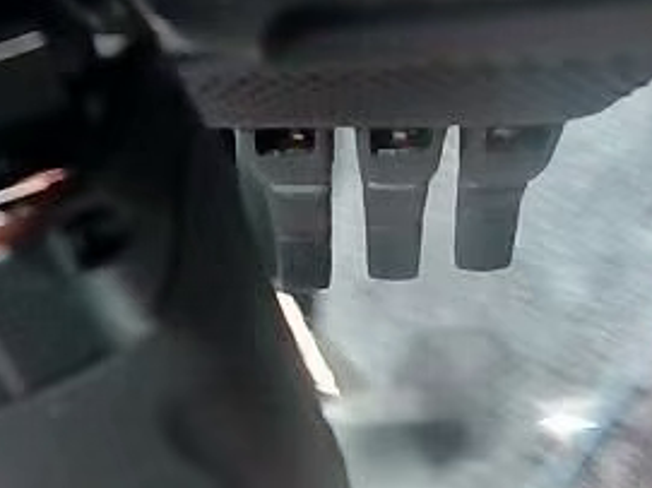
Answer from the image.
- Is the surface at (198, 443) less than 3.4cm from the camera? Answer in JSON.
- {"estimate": false}
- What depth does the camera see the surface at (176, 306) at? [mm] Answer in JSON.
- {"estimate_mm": 76}
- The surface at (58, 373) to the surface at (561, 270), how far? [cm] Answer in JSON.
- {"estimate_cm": 64.9}
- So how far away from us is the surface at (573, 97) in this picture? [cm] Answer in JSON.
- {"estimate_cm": 8.0}
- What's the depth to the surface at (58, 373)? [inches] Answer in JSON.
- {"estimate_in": 2.9}
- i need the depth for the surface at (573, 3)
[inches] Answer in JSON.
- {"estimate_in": 2.4}
